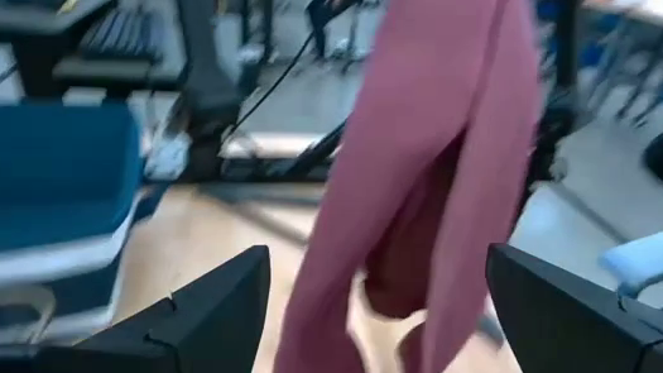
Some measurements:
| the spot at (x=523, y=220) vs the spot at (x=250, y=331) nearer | the spot at (x=250, y=331) |
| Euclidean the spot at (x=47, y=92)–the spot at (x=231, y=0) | 10.1 ft |
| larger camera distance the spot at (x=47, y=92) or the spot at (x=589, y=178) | the spot at (x=589, y=178) |
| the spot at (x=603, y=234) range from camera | 7.4 ft |
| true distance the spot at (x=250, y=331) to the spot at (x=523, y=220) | 8.0 ft |
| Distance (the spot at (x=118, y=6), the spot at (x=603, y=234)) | 8.2 ft |
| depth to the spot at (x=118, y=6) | 3.6 ft |
